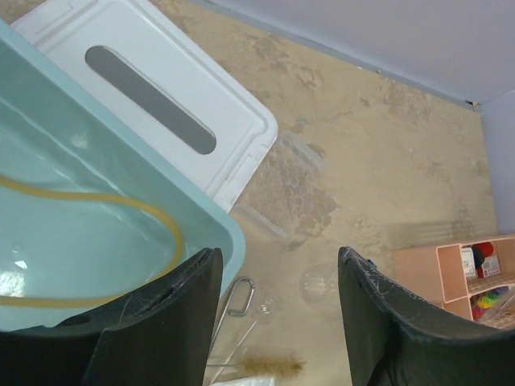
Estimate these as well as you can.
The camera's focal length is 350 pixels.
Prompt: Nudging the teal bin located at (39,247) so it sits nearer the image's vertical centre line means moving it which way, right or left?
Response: right

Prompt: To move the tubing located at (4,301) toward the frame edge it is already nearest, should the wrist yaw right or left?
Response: right

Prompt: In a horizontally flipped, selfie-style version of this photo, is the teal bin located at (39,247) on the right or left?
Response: right

